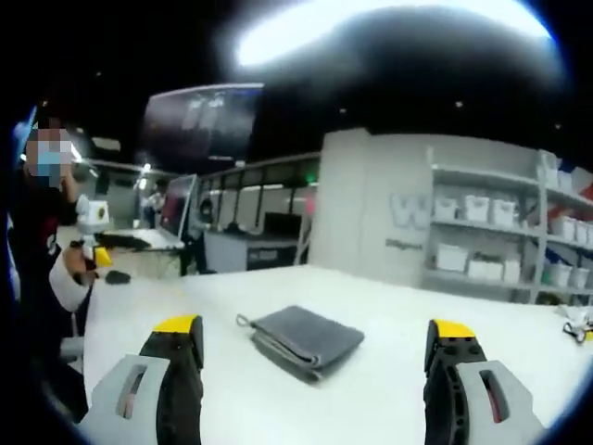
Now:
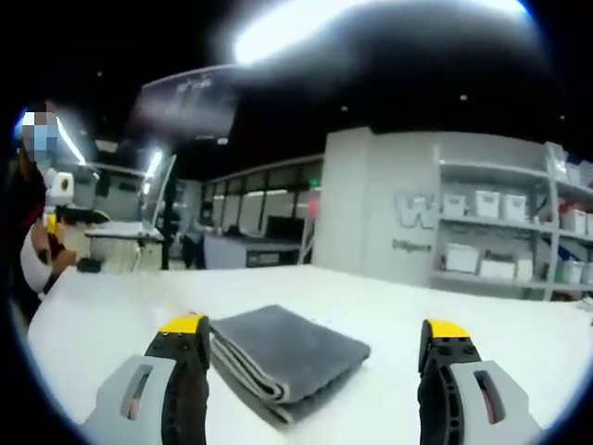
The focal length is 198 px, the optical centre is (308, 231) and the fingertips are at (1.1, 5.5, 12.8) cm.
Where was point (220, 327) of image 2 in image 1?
[263, 324]
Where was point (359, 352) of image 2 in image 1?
[355, 337]
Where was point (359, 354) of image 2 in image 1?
[356, 339]
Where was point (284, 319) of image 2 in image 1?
[304, 315]
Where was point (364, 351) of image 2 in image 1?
[359, 337]
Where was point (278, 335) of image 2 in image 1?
[303, 327]
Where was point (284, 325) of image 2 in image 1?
[306, 320]
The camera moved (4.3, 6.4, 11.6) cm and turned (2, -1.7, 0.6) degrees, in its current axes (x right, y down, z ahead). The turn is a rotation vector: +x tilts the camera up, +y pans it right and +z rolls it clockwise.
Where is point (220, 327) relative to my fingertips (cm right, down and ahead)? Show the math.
Same point in image 1: (263, 324)
Lens distortion: too large to triangulate
Depth ≈ 22.8 cm
Right of the camera ≈ -12.2 cm
Down from the camera ≈ 13.3 cm
Offset = (right, down, depth) − fingertips = (-12.2, 13.3, 22.8) − (1.1, 5.5, 12.8) = (-13.3, 7.8, 10.0) cm
If I closed now, would that point be between the fingertips? no
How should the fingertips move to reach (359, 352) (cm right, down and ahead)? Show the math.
Same point in image 1: (355, 337)
Lens distortion: too large to triangulate
Depth ≈ 21.0 cm
Right of the camera ≈ 6.4 cm
Down from the camera ≈ 15.4 cm
Offset = (right, down, depth) − fingertips = (6.4, 15.4, 21.0) − (1.1, 5.5, 12.8) = (5.3, 9.9, 8.2) cm
If I closed now, would that point be between the fingertips? no
